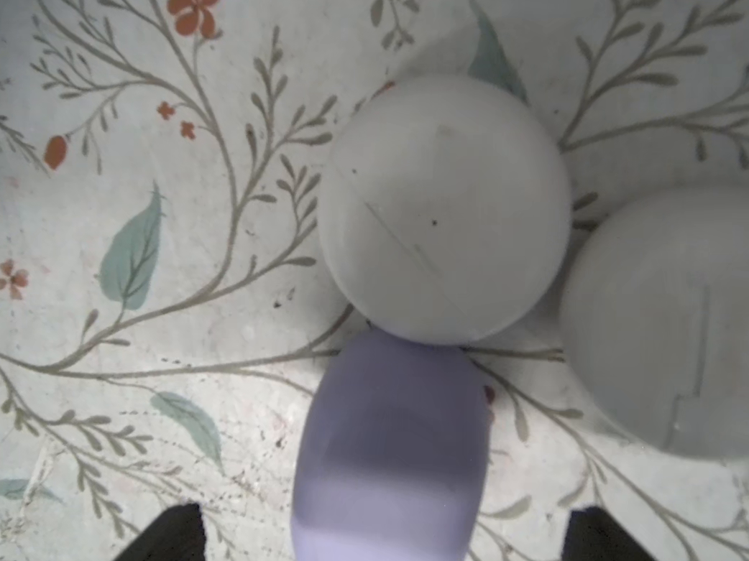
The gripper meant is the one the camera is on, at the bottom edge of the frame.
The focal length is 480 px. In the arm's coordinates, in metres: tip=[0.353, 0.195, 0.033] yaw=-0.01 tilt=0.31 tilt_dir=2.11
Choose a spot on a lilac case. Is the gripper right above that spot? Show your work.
Lilac case: pixel (389, 475)
Where the gripper would land: (392, 530)
Gap right in the picture ≈ -0.001 m
Gap up in the picture ≈ 0.011 m
Picture right, in the arm's axes = (cos(yaw), sin(yaw)) = (cos(-0.01), sin(-0.01)) = (1.000, -0.010)
Picture up, in the arm's axes = (-sin(yaw), cos(yaw)) = (0.010, 1.000)
Move = gap right × picture right + gap up × picture up = -0.001 × (1.000, -0.010) + 0.011 × (0.010, 1.000) = (-0.001, 0.011) m
New position = tip + move = (0.353, 0.195) + (-0.001, 0.011) = (0.352, 0.206) m
Length of the move = √((-0.001)² + 0.011²) = 0.011 m
Lined up (within 0.02 m)? 0.011 < 0.02, so yes
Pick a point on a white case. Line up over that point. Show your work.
White case: pixel (440, 208)
Where the gripper would land: (392, 530)
Gap right in the picture ≈ 0.007 m
Gap up in the picture ≈ 0.059 m
Picture right, in the arm's axes = (cos(yaw), sin(yaw)) = (cos(-0.01), sin(-0.01)) = (1.000, -0.010)
Picture up, in the arm's axes = (-sin(yaw), cos(yaw)) = (0.010, 1.000)
Move = gap right × picture right + gap up × picture up = 0.007 × (1.000, -0.010) + 0.059 × (0.010, 1.000) = (0.008, 0.059) m
New position = tip + move = (0.353, 0.195) + (0.008, 0.059) = (0.361, 0.254) m
Length of the move = √(0.008² + 0.059²) = 0.060 m
Already lined up (within 0.02 m)? 0.060 ≥ 0.02, so no
